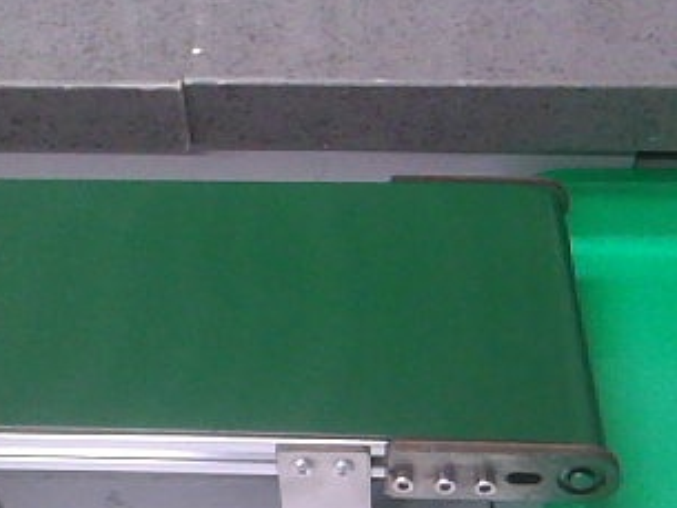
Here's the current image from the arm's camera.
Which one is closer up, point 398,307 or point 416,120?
point 398,307
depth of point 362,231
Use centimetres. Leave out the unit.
47.3
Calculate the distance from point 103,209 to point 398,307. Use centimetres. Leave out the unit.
14.4
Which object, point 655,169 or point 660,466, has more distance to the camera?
point 655,169
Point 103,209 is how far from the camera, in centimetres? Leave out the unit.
48.7
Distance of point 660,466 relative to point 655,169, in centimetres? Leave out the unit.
16.6
